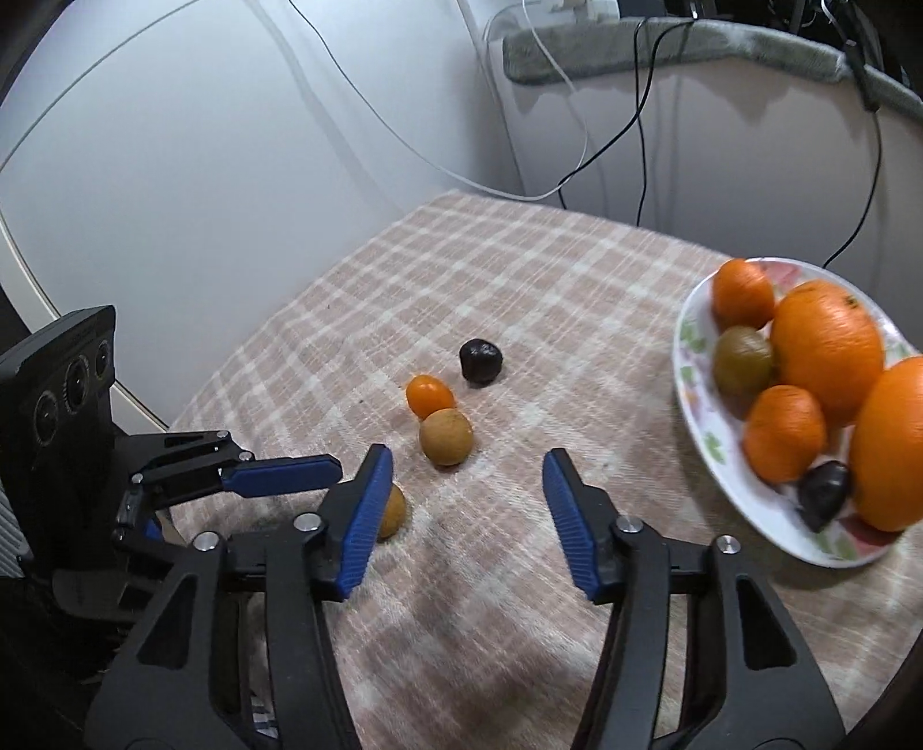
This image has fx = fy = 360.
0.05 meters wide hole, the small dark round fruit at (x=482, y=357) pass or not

Yes

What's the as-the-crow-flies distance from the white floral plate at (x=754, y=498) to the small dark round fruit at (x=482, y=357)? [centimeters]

They're about 15.2 centimeters apart.

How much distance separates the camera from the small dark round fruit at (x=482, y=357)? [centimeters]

It's 19.5 centimeters away.

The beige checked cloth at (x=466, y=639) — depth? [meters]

Approximately 0.114 meters.

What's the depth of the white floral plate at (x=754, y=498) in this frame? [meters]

The white floral plate at (x=754, y=498) sits about 0.092 meters away.

